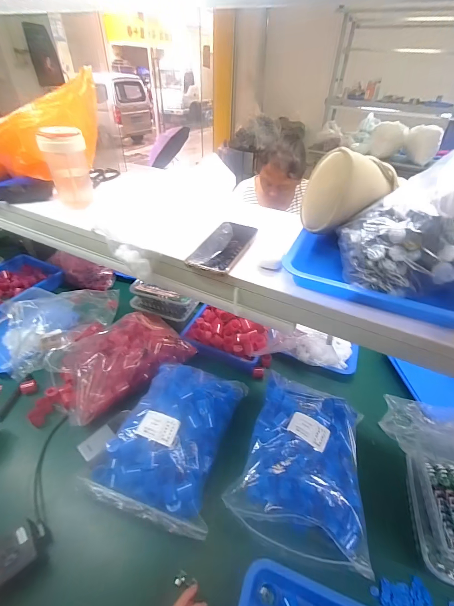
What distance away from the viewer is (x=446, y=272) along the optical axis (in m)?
0.369

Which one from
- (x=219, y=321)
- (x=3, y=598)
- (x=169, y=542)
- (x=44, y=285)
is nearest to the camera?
(x=3, y=598)

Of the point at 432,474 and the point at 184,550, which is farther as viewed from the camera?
the point at 184,550

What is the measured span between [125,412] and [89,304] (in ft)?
1.421

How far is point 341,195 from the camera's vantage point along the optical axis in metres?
0.452

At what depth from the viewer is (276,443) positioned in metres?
0.606

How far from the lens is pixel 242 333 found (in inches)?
32.78

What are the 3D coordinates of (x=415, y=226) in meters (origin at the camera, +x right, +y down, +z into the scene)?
(0.240, -0.097, 0.363)

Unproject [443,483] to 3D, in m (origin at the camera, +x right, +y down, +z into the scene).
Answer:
(0.412, 0.344, 0.543)

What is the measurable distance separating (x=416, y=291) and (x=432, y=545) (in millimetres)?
466

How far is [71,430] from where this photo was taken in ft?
2.269

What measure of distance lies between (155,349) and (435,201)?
653 mm

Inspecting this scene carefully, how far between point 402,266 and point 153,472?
21.54 inches

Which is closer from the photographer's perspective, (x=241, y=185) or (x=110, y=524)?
(x=110, y=524)

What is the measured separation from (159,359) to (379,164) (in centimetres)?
65.1

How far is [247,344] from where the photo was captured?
31.90 inches

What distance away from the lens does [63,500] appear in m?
0.595

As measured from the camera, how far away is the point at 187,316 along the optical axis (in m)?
0.930

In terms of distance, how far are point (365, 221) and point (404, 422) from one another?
1.834ft

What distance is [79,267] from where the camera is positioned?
107.2 cm

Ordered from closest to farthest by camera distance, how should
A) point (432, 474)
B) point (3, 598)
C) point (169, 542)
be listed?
point (3, 598)
point (432, 474)
point (169, 542)

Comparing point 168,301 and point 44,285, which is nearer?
point 168,301

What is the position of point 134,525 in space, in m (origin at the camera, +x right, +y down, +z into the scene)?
(-0.201, 0.482, 0.620)
